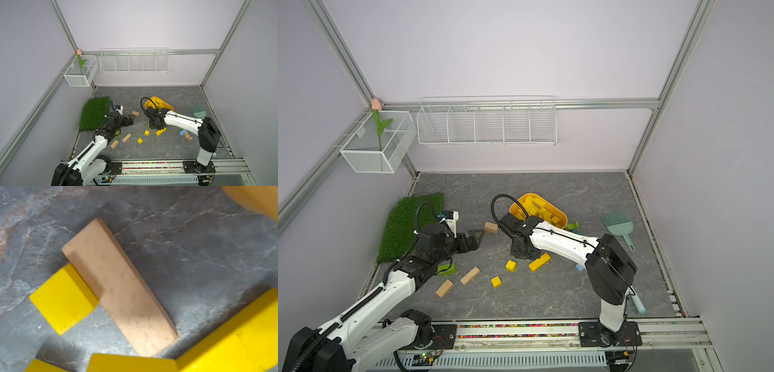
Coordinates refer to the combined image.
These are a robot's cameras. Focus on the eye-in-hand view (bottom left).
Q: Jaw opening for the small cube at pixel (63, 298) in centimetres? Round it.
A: 3
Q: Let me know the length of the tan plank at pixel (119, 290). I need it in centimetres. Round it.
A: 7
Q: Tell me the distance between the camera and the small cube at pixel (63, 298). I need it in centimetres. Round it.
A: 13
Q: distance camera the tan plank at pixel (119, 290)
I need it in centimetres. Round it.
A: 13
